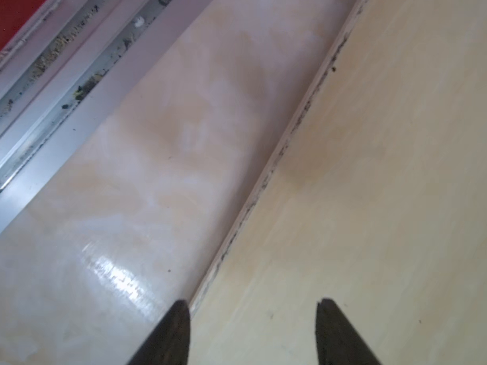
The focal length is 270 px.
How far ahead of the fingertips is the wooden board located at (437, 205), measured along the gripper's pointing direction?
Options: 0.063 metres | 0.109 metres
0.063 metres
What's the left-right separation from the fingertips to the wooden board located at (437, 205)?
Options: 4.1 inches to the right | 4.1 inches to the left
4.1 inches to the right
